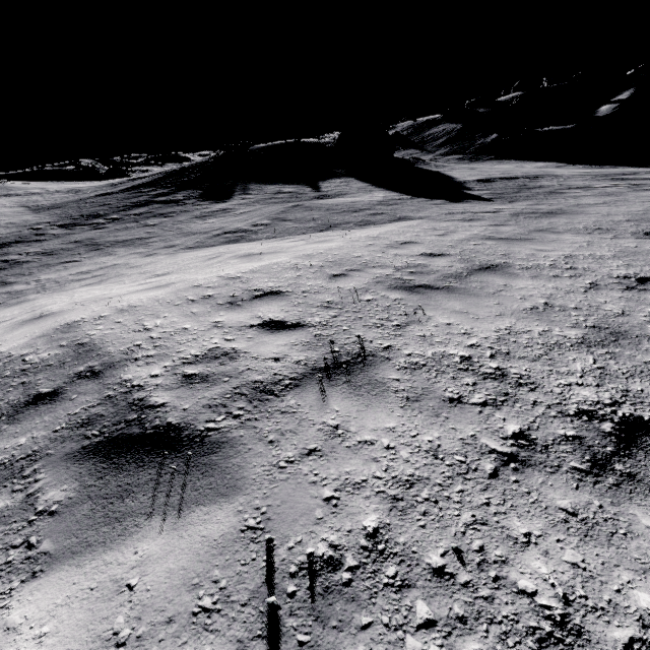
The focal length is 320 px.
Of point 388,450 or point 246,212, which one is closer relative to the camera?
point 388,450

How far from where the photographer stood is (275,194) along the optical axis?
18750mm

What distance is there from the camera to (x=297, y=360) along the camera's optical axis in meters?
3.22

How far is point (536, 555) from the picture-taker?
5.32 feet

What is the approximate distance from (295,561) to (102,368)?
2.65 m

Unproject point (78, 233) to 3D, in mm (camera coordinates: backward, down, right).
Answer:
(-16234, -4591, -12303)

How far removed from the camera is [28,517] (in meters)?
1.97

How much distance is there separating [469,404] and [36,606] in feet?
9.33

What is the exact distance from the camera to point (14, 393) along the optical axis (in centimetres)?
300

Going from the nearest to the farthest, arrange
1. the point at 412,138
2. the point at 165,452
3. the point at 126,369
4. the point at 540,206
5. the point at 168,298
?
the point at 165,452, the point at 126,369, the point at 168,298, the point at 540,206, the point at 412,138

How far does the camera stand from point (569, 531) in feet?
5.65

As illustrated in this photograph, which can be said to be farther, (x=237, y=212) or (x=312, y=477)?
(x=237, y=212)

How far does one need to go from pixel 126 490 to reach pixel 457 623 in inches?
76.4

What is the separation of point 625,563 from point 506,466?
2.09 ft

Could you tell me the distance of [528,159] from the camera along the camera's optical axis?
4853cm

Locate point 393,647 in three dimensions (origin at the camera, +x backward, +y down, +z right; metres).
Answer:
(-1.32, 1.31, 0.28)

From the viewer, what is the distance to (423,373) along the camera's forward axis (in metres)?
3.02

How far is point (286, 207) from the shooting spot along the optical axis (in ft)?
46.6

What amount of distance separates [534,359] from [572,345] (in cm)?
63

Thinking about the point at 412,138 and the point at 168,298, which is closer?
the point at 168,298

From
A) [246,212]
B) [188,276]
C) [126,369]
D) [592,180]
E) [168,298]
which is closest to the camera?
[126,369]

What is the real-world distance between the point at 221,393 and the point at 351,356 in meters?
1.28

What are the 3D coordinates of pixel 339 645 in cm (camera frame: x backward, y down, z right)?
(-133, 131, 6)
